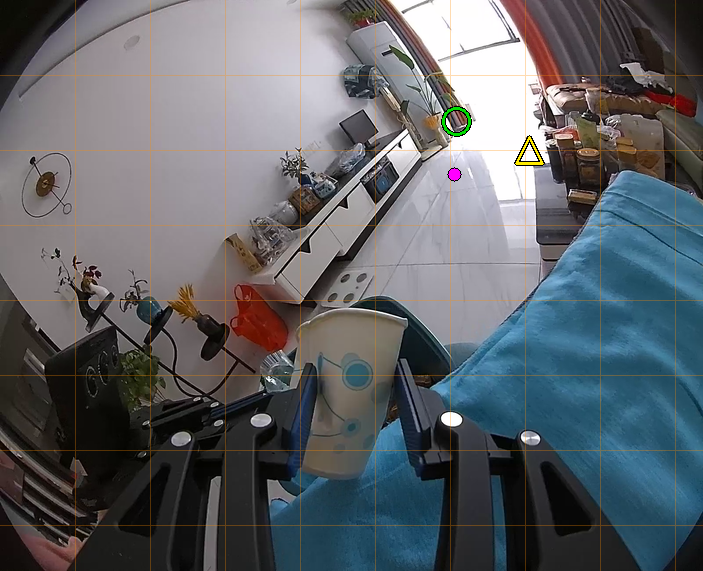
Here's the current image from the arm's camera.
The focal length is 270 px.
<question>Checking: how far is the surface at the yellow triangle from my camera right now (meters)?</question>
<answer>Approx. 1.61 m.</answer>
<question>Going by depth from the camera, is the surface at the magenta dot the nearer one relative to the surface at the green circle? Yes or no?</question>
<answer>Yes.</answer>
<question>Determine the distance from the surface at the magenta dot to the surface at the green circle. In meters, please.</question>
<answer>Approx. 1.41 m.</answer>
